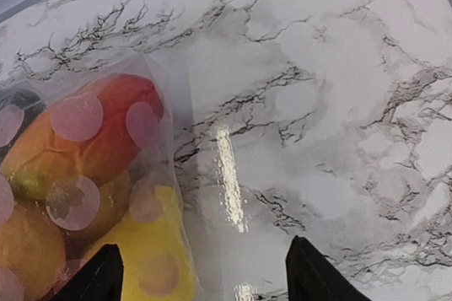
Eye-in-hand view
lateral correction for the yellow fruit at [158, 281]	left
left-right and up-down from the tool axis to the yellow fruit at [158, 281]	left by 2.3 cm and down by 4.9 cm
